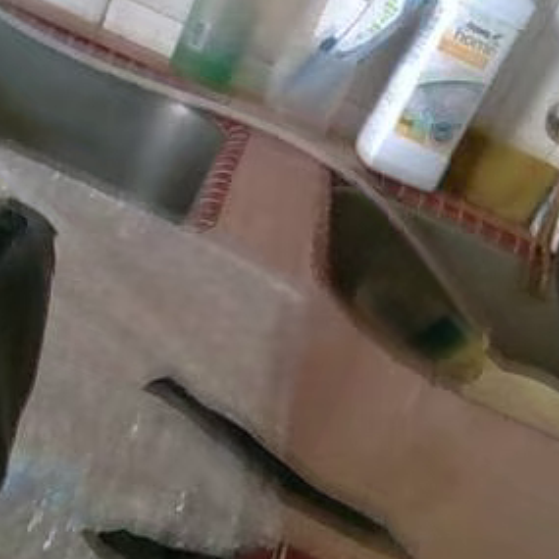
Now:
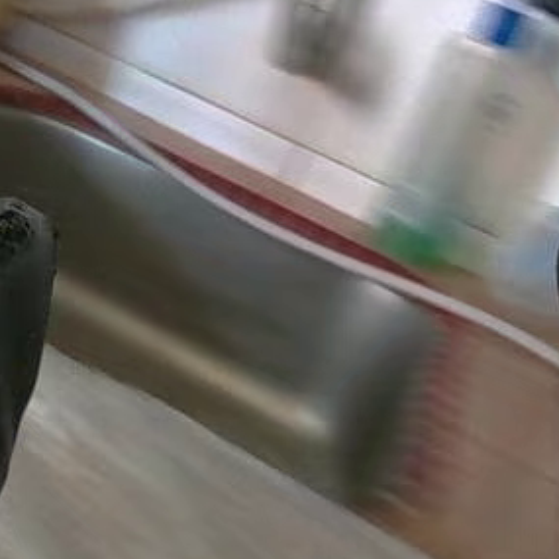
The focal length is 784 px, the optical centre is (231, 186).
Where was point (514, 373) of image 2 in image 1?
[281, 158]
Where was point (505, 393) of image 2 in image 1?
[272, 170]
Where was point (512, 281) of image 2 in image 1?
[282, 96]
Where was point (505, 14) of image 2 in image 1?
out of view
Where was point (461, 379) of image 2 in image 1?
[240, 161]
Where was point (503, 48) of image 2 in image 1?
out of view
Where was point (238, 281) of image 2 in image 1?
[60, 104]
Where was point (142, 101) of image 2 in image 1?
out of view
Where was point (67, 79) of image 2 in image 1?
out of view
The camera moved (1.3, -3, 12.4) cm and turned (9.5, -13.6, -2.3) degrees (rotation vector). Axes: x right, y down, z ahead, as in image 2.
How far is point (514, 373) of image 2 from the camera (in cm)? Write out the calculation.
Match in image 1: (281, 158)
Lens distortion: small
Without the rotation = (281, 158) rotated by (-9.5, 13.6, 2.3) degrees = (475, 297)
Shift in y = 297 - 373 = -76 px
Pixels from centre = 297 - 186 = 111 px
Depth = (focal length * move down - pixels from centre * move ahead) / shift = (784 * (-3) - 111 * 12.4) / (-76) = (-2352 - 1376.4) / (-76) = -3728.4 / (-76) = 49.1 cm
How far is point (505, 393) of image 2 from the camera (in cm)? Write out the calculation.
Match in image 1: (272, 170)
Lens distortion: small
Without the rotation = (272, 170) rotated by (-9.5, 13.6, 2.3) degrees = (464, 309)
Shift in y = 309 - 393 = -84 px
Pixels from centre = 309 - 186 = 123 px
Depth = (focal length * move down - pixels from centre * move ahead) / shift = (784 * (-3) - 123 * 12.4) / (-84) = (-2352 - 1525.2) / (-84) = -3877.2 / (-84) = 46.2 cm
